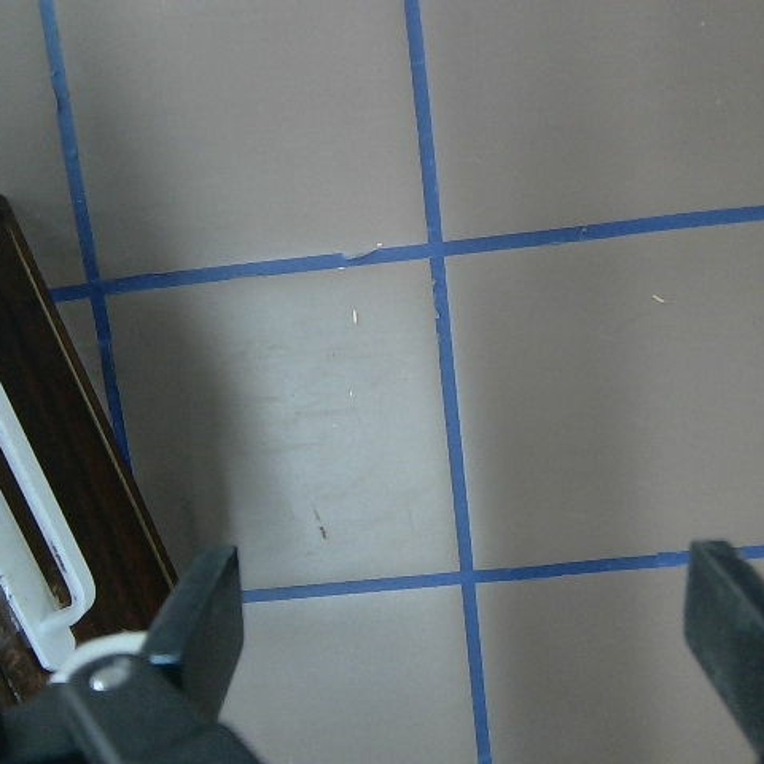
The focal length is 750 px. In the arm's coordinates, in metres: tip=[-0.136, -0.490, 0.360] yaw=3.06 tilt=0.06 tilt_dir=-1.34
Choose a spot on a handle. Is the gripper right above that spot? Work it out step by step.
Handle: at (48, 624)
Going straight down, the gripper lands at: (448, 360)
Error right in the image ≈ -0.205 m
Error up in the image ≈ -0.114 m
Image right, in the arm's axes = (cos(yaw), sin(yaw)) = (cos(3.06), sin(3.06)) = (-0.997, 0.082)
Image up, in the arm's axes = (-sin(yaw), cos(yaw)) = (-0.082, -0.997)
Move = error right × image right + error up × image up = -0.205 × (-0.997, 0.082) + (-0.114) × (-0.082, -0.997) = (0.214, 0.097) m
Goal = tip + move = (-0.136, -0.490) + (0.214, 0.097) = (0.078, -0.393) m
Distance to move = √(0.214² + 0.097²) = 0.235 m
Lined up (within 0.02 m)? 0.235 ≥ 0.02, so no
